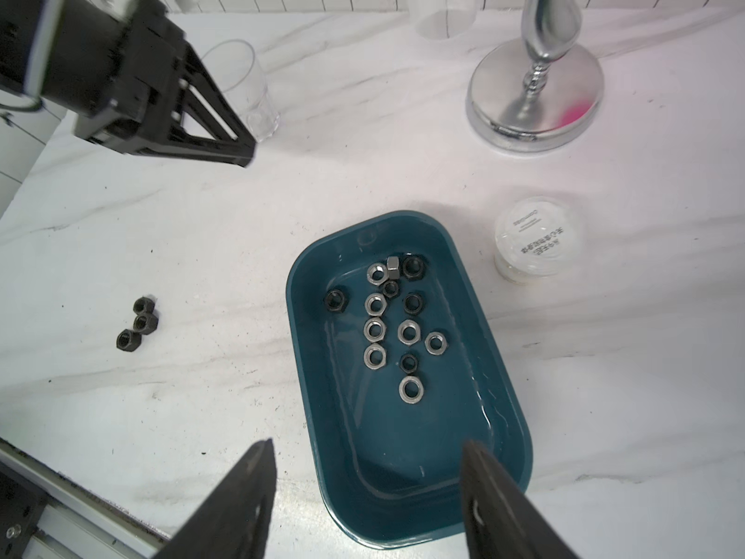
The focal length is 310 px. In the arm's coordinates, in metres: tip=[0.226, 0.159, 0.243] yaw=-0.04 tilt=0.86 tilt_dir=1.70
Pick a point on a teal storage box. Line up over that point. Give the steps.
Teal storage box: pixel (416, 459)
Where the gripper would land: (414, 428)
Offset right in the image: about 0.000 m
Offset up in the image: about -0.025 m
Image right, in the arm's axes = (cos(yaw), sin(yaw)) = (cos(-0.04), sin(-0.04)) = (0.999, -0.040)
Image up, in the arm's axes = (-sin(yaw), cos(yaw)) = (0.040, 0.999)
Move = offset right * image right + offset up * image up = 0.000 * (0.999, -0.040) + (-0.025) * (0.040, 0.999) = (-0.001, -0.025) m
New position = tip + move = (0.226, 0.159) + (-0.001, -0.025) = (0.225, 0.134) m
Length of the move = sqrt((-0.001)^2 + (-0.025)^2) = 0.025 m
Lined up before moving (within 0.02 m)? 0.025 >= 0.02, so no
